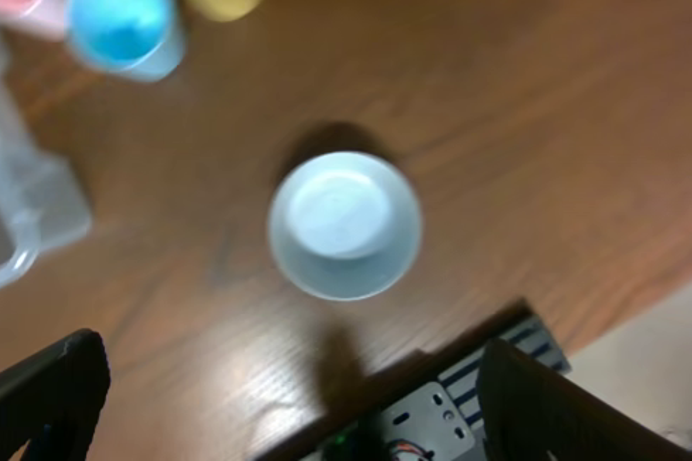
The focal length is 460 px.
TCP to the blue cup, side/vertical/depth components?
a: 14 cm to the left; 4 cm up; 34 cm forward
b: 14 cm to the right; 4 cm up; 34 cm forward
c: 14 cm to the left; 4 cm down; 34 cm forward
d: 14 cm to the right; 4 cm down; 34 cm forward
a

How far left/right must the TCP travel to sit in line with the white bowl @ <344, 219>?
a: 5 cm to the left
b: 5 cm to the right
b

How far ahead of your fingertips is the white bowl @ <344, 219>, counting only the way the gripper faces?
a: 7 cm
b: 30 cm
c: 14 cm
b

